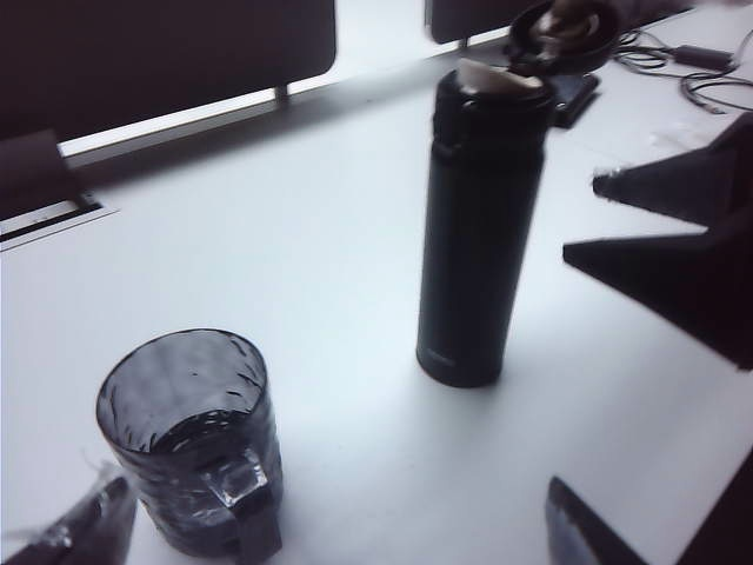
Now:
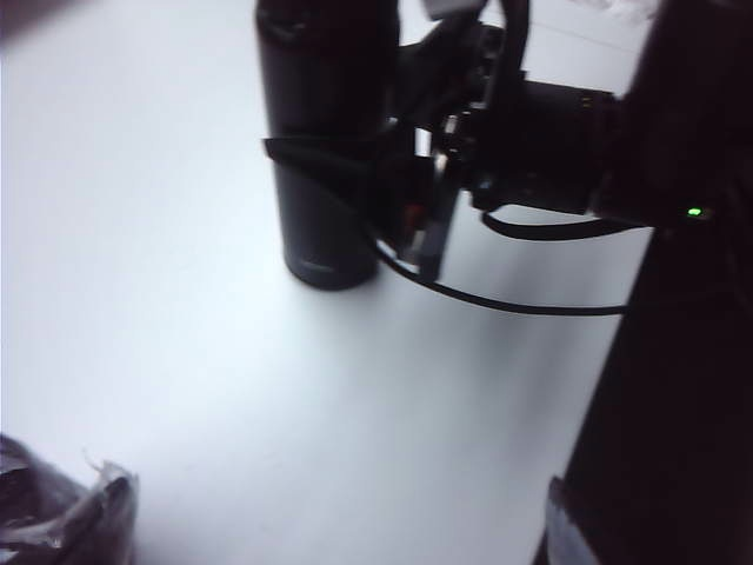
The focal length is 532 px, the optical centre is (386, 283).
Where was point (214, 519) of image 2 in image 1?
[350, 492]
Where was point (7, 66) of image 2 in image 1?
[263, 153]
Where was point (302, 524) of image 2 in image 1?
[423, 518]
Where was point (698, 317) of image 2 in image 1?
out of view
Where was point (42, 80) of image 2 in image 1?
[286, 166]
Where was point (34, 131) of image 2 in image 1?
[274, 196]
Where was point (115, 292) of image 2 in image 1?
[308, 310]
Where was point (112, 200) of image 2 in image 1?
[319, 250]
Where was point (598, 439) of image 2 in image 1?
[721, 531]
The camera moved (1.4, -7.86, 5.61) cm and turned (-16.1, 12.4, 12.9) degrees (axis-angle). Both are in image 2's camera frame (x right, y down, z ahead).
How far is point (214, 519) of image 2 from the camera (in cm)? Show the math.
Match in image 1: (350, 492)
Lens distortion: small
Corrected for the turn = (350, 492) rotated by (16.1, -12.4, -12.9) degrees = (268, 352)
Disparity in y = 352 - 519 = -167 px
Pixels from centre = 352 - 283 = 69 px
Depth = (focal length · move down - pixels from centre · move ahead) / disparity = (532 · (-7.86) - 69 · 5.61) / (-167) = (-4181.52 - 387.09) / (-167) = -4568.61 / (-167) = 27.4 cm
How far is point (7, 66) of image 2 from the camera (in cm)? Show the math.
Match in image 1: (263, 153)
Lens distortion: small
Corrected for the turn = (263, 153) rotated by (16.1, -12.4, -12.9) degrees = (58, 12)
Disparity in y = 12 - 66 = -54 px
Pixels from centre = 12 - 283 = -271 px
Depth = (focal length · move down - pixels from centre · move ahead) / disparity = (532 · (-7.86) - (-271) · 5.61) / (-54) = (-4181.52 - (-1520.31)) / (-54) = -2661.21 / (-54) = 49.3 cm
